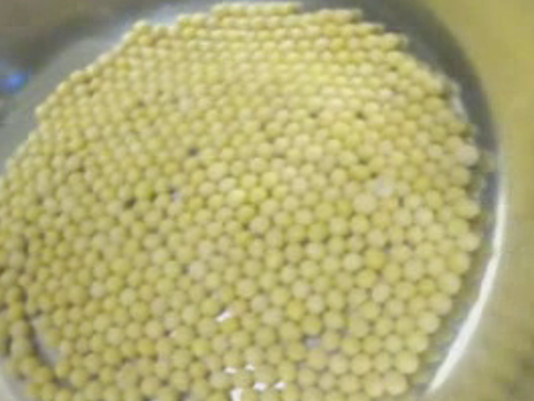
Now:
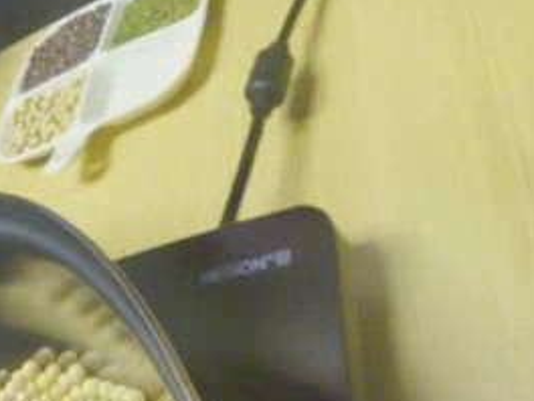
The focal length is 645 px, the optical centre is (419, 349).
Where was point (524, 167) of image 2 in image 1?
hidden
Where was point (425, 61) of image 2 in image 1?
out of view
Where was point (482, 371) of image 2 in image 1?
out of view
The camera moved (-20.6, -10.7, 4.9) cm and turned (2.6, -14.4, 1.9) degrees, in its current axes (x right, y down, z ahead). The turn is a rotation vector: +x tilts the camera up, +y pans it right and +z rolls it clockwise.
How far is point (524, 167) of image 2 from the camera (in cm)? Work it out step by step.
In image 1: hidden, so can't triangulate
Depth ≈ 25.4 cm
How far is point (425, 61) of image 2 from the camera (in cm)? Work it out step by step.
In image 1: out of view, so can't triangulate
Depth ≈ 28.7 cm
